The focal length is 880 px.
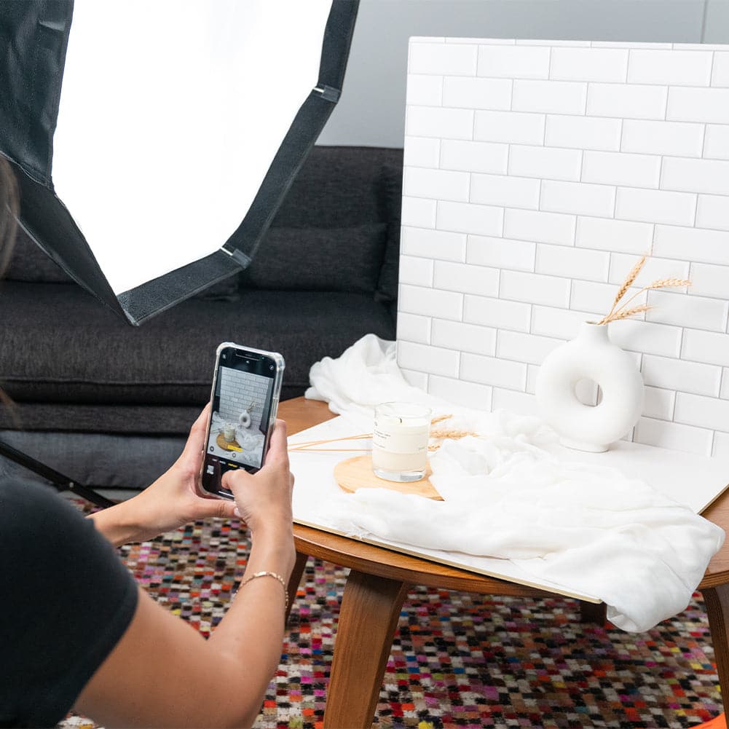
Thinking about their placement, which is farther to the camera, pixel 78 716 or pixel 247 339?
pixel 247 339

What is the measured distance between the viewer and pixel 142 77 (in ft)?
1.79

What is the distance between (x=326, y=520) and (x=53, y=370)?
1291mm

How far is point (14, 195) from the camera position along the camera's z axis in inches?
22.0

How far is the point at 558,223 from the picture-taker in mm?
1581

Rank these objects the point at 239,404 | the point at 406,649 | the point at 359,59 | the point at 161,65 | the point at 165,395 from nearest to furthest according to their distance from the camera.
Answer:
the point at 161,65 < the point at 239,404 < the point at 406,649 < the point at 165,395 < the point at 359,59

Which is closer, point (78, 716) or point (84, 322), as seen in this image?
point (78, 716)

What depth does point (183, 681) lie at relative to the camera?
0.59 meters

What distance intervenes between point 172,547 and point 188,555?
0.21 ft

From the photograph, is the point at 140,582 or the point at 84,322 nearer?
the point at 140,582

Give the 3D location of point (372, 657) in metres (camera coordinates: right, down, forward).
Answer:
(0.01, 0.38, 1.14)

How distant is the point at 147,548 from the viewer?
2102 mm

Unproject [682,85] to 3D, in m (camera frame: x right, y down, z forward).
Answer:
(0.51, -0.45, 1.42)

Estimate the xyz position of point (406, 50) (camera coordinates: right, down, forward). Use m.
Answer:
(0.15, -1.12, 3.12)

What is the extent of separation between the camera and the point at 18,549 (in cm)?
54

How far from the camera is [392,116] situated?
319 cm

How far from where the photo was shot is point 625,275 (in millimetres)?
1532

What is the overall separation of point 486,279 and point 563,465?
0.52 metres

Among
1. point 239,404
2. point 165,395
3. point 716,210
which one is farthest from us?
point 165,395

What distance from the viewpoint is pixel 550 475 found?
1218 mm

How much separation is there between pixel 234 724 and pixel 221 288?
2.04 meters

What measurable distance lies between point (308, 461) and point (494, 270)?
548mm

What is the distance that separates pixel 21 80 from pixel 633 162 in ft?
4.03
